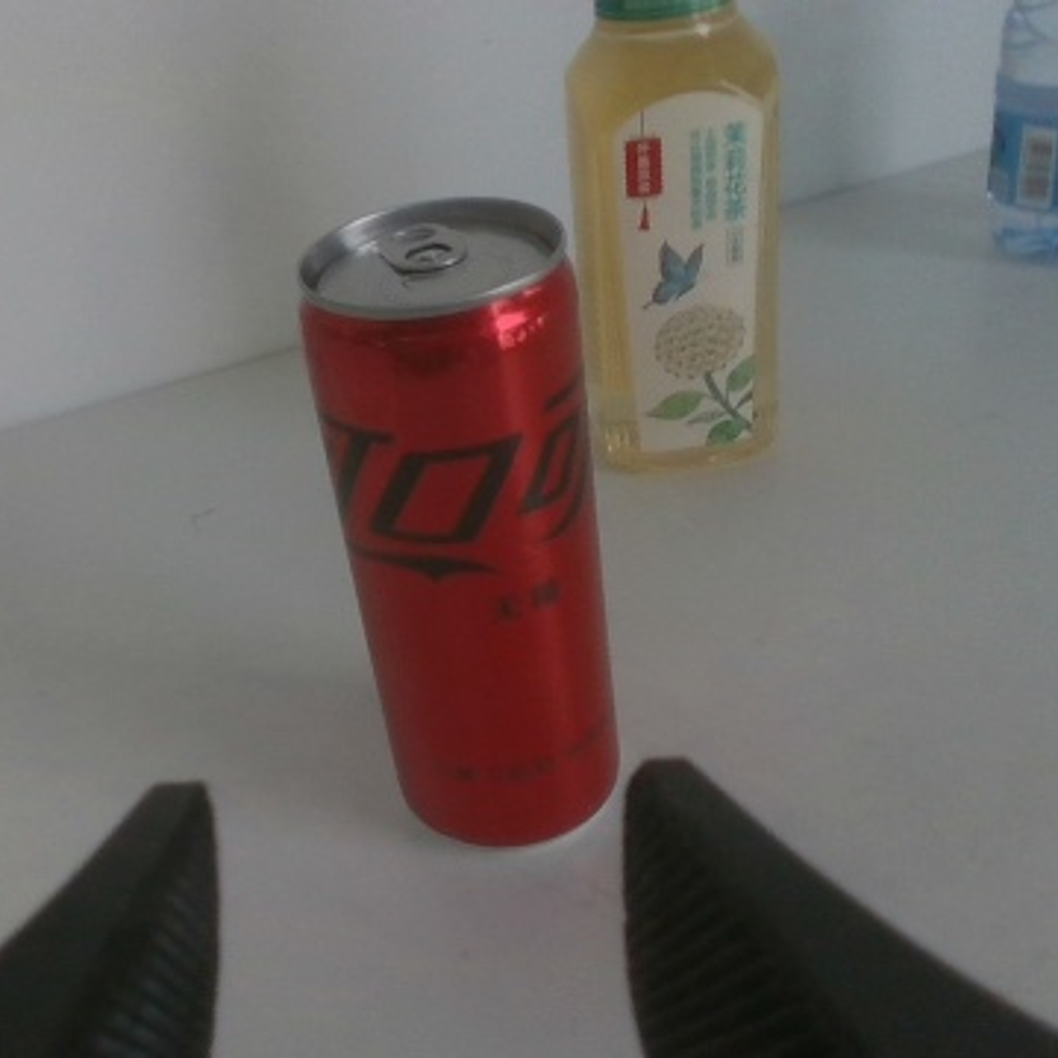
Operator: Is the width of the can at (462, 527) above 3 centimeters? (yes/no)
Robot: Yes.
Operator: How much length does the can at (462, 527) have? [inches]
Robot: I'd say 5.8 inches.
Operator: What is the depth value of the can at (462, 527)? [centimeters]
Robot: Looks like 25.5 centimeters.
